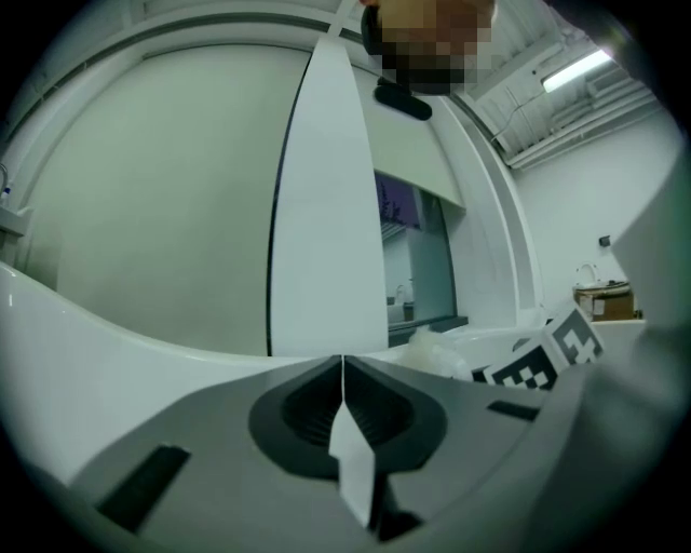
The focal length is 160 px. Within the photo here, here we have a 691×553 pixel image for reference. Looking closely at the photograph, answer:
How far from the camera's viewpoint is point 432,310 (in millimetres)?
965

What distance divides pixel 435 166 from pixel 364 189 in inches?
32.48

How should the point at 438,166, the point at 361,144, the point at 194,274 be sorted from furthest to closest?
the point at 438,166 → the point at 361,144 → the point at 194,274

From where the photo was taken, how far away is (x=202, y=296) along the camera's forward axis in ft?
1.017

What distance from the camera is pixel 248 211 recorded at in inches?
15.14

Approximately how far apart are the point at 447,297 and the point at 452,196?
631 millimetres

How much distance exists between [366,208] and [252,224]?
29.7cm

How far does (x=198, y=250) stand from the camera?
12.44 inches

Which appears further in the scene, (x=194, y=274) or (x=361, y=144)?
(x=361, y=144)

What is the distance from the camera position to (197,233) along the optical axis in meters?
0.318

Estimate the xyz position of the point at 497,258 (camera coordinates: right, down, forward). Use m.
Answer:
(0.832, -0.091, 0.702)

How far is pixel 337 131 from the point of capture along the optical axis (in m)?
0.368

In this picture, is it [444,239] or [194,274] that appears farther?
[444,239]

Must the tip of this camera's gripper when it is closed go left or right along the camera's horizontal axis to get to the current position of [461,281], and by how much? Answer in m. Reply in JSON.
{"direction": "right", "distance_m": 0.713}

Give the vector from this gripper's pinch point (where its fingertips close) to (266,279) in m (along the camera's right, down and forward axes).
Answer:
(-0.208, -0.043, 0.274)

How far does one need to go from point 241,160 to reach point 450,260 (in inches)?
46.66

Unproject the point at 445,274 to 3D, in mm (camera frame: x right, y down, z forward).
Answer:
(649, -2, 965)

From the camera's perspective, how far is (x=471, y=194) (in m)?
0.811

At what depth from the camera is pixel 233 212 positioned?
14.41 inches

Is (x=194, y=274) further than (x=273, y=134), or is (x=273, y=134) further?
(x=273, y=134)

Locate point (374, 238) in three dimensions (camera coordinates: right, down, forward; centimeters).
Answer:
(5.9, -7.7, 33.2)

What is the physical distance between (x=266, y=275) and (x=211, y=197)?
27.2cm

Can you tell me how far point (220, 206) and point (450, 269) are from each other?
1.184 m

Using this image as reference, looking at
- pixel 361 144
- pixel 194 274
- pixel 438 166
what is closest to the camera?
pixel 194 274

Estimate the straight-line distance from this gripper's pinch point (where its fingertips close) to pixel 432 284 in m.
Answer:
1.053

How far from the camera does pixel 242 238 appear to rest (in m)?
0.371
